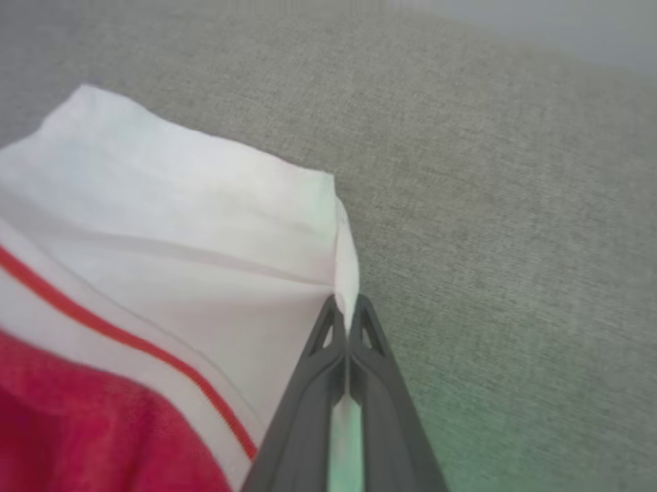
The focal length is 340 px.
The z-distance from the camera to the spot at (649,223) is 133 millimetres.
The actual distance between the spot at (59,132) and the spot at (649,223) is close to 261 millimetres.
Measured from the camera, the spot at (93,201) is 144 millimetres away.
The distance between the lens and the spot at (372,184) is 142 millimetres.
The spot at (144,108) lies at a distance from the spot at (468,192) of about 153 millimetres.
